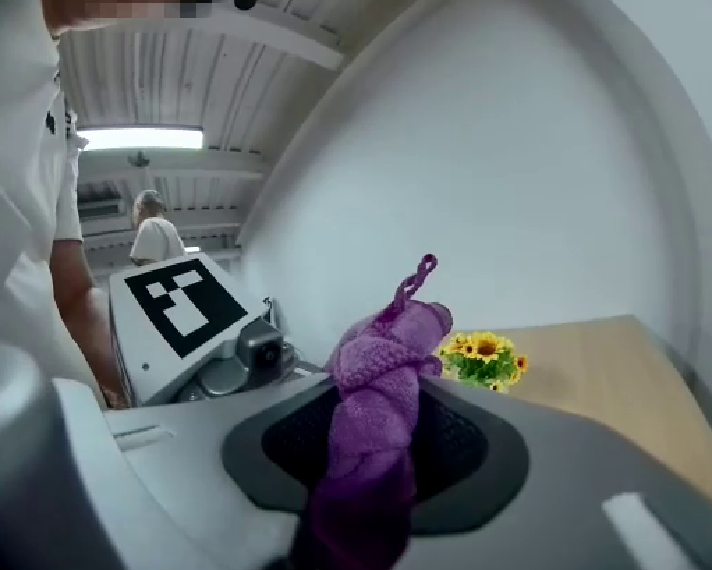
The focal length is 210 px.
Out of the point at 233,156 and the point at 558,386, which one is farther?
the point at 233,156

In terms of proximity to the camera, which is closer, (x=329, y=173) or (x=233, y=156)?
(x=329, y=173)

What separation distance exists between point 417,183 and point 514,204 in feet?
1.644

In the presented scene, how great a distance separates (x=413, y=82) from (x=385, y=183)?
0.613 m

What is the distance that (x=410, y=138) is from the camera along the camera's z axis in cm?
95.8

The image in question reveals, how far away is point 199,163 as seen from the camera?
2013mm

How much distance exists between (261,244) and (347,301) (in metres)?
2.086

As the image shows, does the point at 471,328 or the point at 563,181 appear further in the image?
the point at 471,328

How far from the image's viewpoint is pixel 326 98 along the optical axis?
4.438 ft

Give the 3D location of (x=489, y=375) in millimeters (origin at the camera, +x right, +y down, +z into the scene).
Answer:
(263, 187, 355)

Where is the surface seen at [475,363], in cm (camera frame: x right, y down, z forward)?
(24.4, 16.5, 38.1)

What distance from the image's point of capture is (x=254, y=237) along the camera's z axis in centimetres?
329.4

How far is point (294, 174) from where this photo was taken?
1.996 meters

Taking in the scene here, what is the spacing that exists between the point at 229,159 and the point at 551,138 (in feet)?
10.091

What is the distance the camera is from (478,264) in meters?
0.821

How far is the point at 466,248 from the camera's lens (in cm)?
85.5

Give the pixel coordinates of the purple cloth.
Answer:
(376,396)

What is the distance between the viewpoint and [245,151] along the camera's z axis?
232.0cm
